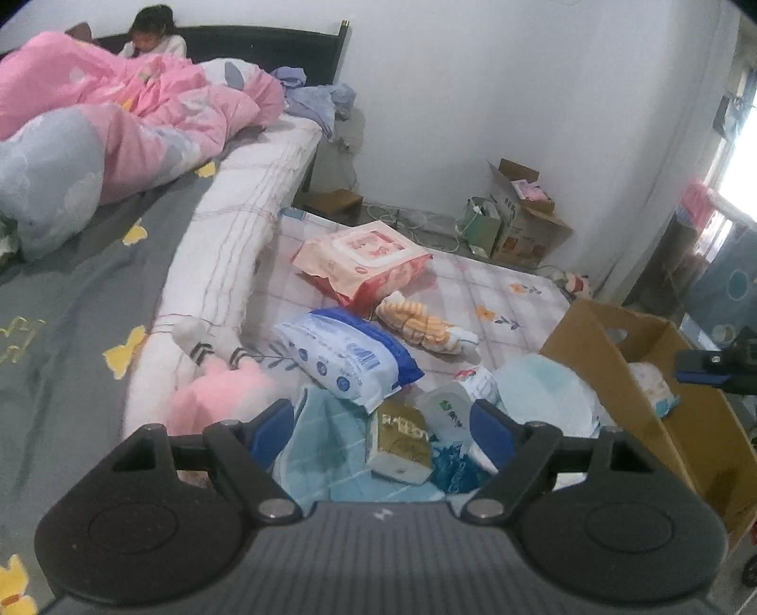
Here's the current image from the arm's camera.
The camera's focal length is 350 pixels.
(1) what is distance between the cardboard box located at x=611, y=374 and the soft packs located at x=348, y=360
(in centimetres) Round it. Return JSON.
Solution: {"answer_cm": 29}
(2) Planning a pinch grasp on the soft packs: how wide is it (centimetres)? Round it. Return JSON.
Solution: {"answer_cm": 8}
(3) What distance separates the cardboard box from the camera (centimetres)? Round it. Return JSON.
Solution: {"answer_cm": 34}
